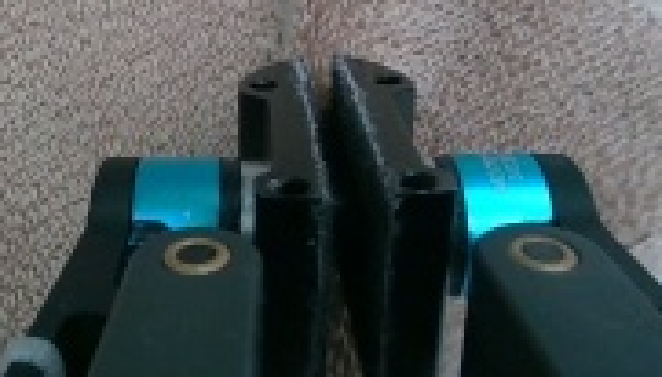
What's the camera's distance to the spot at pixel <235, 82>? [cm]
10.3 centimetres or so.
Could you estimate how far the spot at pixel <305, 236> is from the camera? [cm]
It's about 7.7 centimetres away.
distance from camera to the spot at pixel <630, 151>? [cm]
About 9.5 centimetres from the camera.
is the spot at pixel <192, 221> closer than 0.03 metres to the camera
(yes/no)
no
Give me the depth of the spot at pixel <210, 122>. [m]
Somewhere near 0.101 metres.
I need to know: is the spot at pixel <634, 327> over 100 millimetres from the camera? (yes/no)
no
